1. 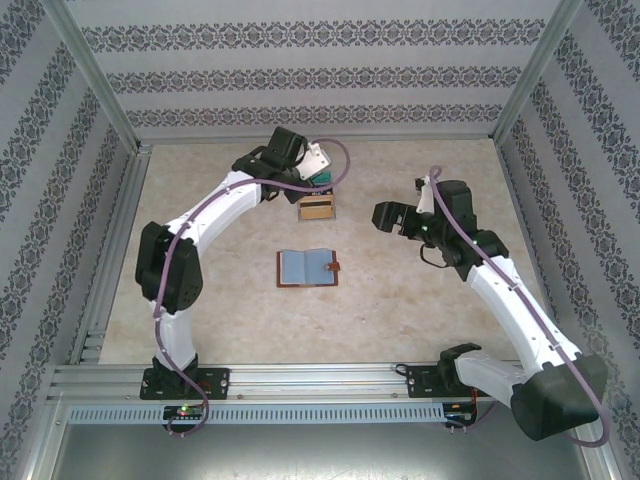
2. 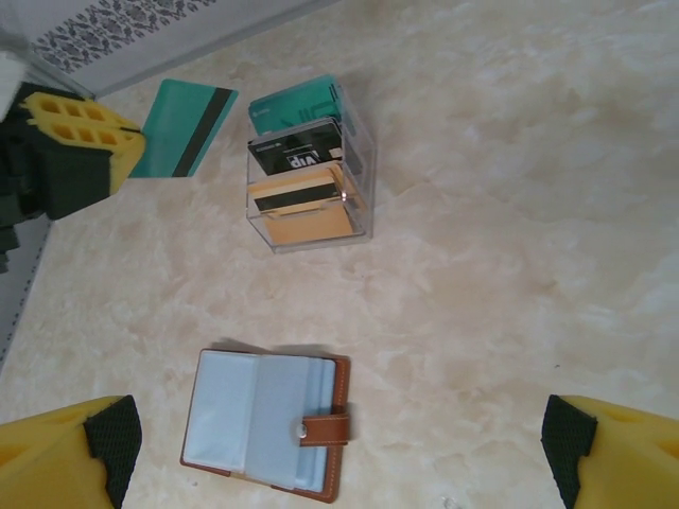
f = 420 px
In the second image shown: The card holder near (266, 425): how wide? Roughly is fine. approx. 10 centimeters
